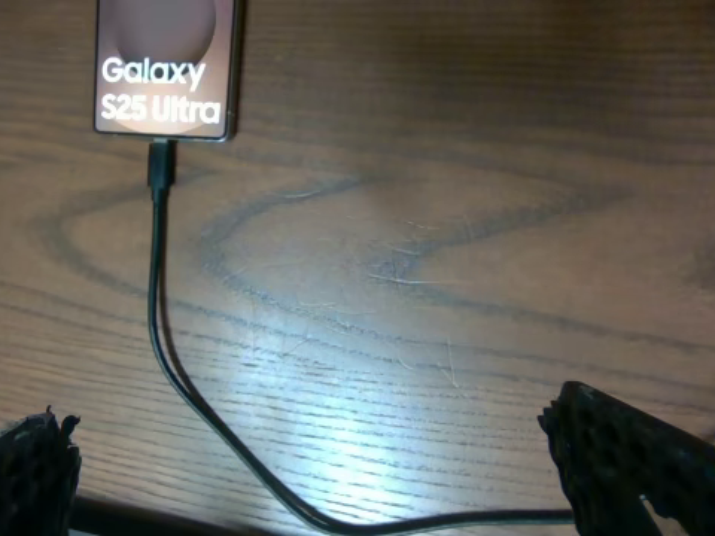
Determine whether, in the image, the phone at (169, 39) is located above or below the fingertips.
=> In the image, the phone at (169, 39) is above the fingertips.
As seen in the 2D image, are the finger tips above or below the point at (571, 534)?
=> The finger tips appear above the point at (571, 534) in the 2D image.
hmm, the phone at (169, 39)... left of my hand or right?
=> Hmm, left.
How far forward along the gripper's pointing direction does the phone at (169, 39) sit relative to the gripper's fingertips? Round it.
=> About 0.20 m.
